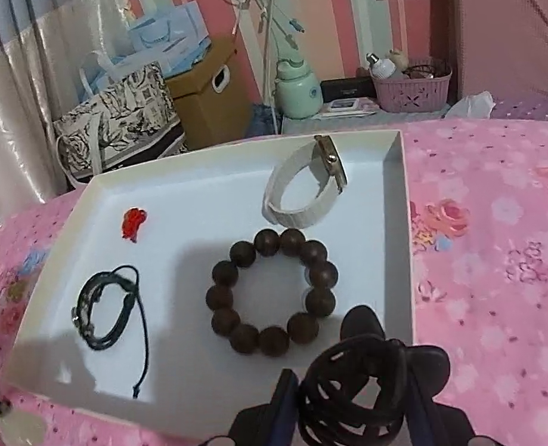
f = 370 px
Depth reading at the small red trinket near (135, 222)? In cm, please. Roughly is fine. Answer: 34 centimeters.
Which of the lilac basket near (411, 89) or the point at (486, 110) is the shorter distance from the camera? Answer: The point at (486, 110).
Tell me how far into the scene the point at (175, 123) sits, measured from the camera. In cm, please. Roughly is fine. Answer: 73 centimeters.
Give me the range from the camera to the point at (160, 385). In cm, please. Roughly is fine. Answer: 23 centimeters.
Could you check which is nearer to the camera, the patterned shopping bag near (121, 119) or the cardboard box near (211, 92)? Answer: The patterned shopping bag.
